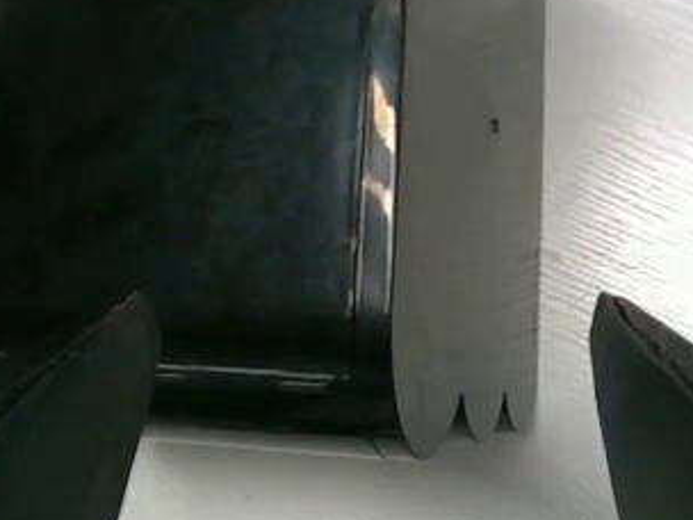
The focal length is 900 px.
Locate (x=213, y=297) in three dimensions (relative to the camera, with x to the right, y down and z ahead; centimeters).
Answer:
(-3.0, 0.8, 20.8)

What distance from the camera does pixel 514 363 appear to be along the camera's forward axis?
315 millimetres

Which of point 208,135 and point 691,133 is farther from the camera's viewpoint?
point 691,133

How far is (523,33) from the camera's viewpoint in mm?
331

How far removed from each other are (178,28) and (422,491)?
22.4 cm

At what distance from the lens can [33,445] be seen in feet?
0.345

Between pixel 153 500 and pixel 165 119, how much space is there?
0.246 m

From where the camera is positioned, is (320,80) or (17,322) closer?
(320,80)

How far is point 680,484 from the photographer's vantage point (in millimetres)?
102

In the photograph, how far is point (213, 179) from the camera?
210 mm

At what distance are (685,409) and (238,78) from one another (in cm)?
14.2

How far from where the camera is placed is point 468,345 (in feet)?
0.837

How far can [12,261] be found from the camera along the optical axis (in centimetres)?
22.9

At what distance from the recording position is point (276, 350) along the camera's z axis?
8.00 inches

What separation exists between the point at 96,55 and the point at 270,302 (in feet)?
0.262

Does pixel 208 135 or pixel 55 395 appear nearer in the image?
pixel 55 395

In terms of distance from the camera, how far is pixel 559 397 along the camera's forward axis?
0.352m

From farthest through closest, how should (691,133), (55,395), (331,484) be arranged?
1. (331,484)
2. (691,133)
3. (55,395)

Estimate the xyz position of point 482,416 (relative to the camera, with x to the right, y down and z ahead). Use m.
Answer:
(0.041, 0.047, 0.271)

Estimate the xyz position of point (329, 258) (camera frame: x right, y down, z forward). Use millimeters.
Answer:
(-4, 0, 198)

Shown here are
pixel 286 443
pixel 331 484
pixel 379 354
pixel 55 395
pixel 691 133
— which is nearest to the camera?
pixel 55 395

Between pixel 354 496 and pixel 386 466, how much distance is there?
0.062 ft

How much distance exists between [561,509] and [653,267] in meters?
0.101
